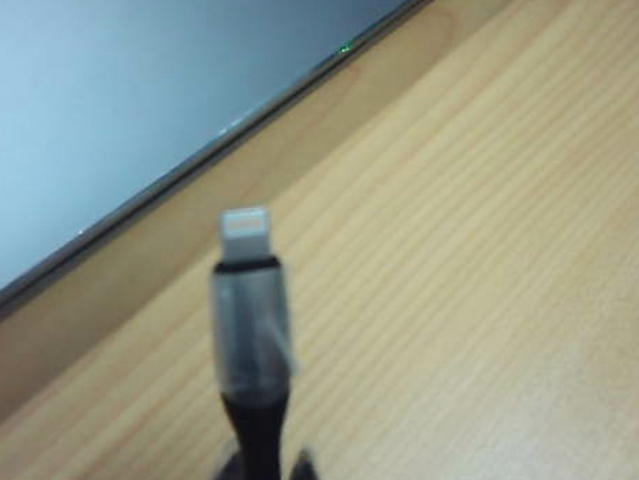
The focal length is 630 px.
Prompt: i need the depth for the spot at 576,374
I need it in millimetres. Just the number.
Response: 183

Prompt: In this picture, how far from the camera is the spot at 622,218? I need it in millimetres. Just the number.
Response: 211

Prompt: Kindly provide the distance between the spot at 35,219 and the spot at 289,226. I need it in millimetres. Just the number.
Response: 67

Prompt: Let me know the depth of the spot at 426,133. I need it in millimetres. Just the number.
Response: 210

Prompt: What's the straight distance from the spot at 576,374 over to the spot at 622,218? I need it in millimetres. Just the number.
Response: 61

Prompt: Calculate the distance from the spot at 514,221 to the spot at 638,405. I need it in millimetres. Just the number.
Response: 64

